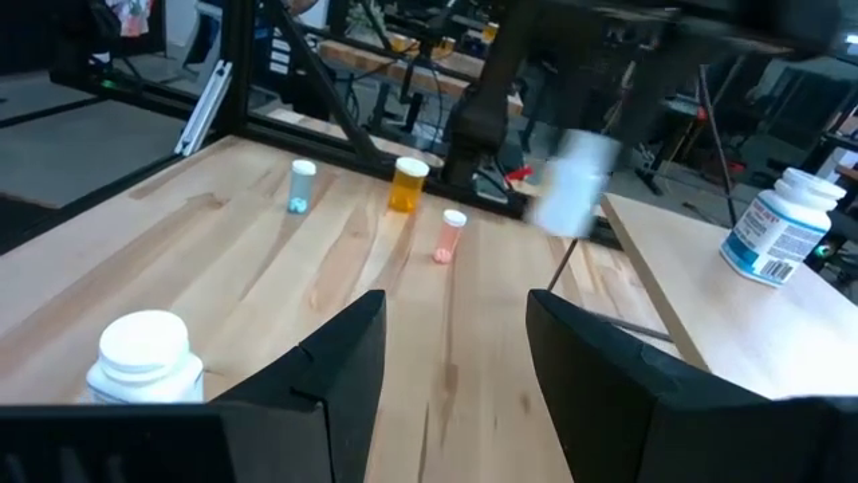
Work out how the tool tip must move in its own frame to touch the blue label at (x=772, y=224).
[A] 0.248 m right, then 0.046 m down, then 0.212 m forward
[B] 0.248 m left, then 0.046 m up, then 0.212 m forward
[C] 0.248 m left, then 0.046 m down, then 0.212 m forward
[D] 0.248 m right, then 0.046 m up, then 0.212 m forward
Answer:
A
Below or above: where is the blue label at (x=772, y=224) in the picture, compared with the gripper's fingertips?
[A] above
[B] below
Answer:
A
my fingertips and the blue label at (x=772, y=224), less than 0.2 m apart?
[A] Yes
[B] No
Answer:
B
